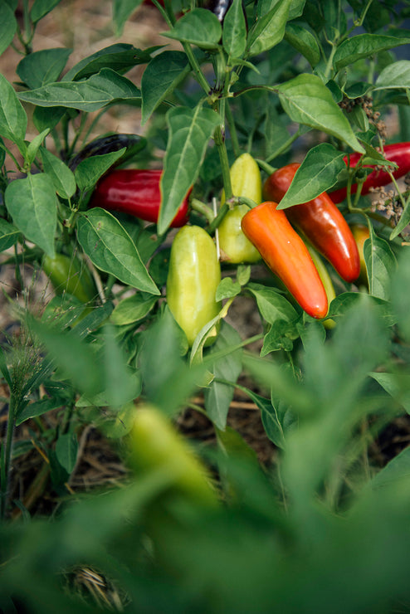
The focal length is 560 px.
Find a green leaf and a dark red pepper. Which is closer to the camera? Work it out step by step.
Green leaf: pixel (183, 157), depth ≈ 36.0 cm
Dark red pepper: pixel (319, 224), depth ≈ 47.4 cm
Comparison: 36.0 < 47.4
Closer: green leaf
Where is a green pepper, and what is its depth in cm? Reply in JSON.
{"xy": [193, 281], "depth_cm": 47.0}
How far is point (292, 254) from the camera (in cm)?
44.8
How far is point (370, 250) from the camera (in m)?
0.460
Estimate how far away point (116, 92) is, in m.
0.432
